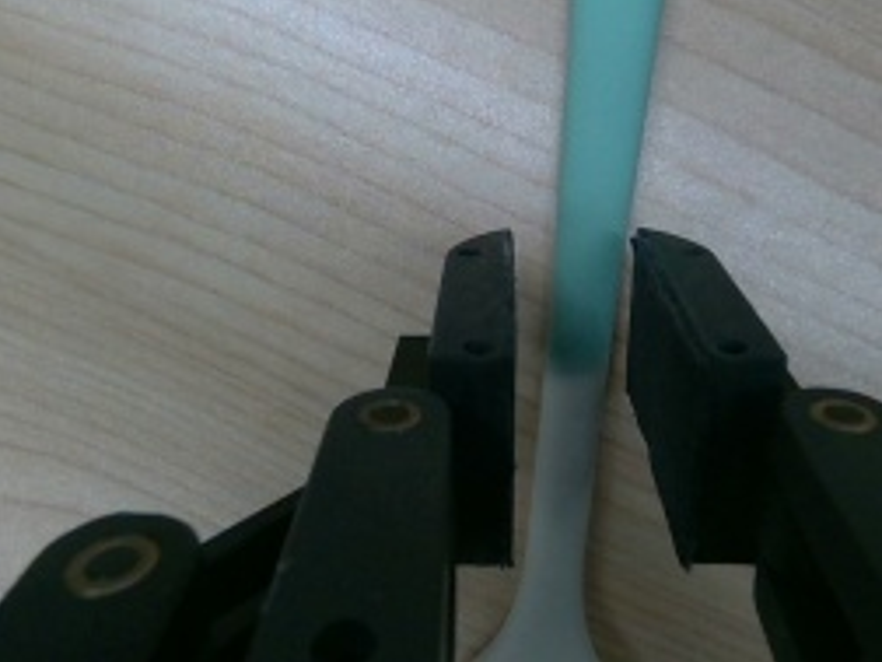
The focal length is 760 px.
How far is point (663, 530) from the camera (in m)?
0.12
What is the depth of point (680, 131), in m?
0.12
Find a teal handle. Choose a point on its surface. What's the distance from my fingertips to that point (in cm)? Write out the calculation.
Where the fingertips would meet: pixel (569, 288), depth ~ 11.2 cm
Teal handle: pixel (610, 29), depth ~ 11.4 cm
Forward = object depth - fingertip depth = 11.4 - 11.2 = 0.2 cm
Right of the fingertips ~ 0.6 cm
Down from the fingertips ~ -3.9 cm
Distance = sqrt(forward**2 + right**2 + down**2) = sqrt(0.2**2 + 0.6**2 + (-3.9)**2) = 4.0 cm
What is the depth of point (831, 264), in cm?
11.7
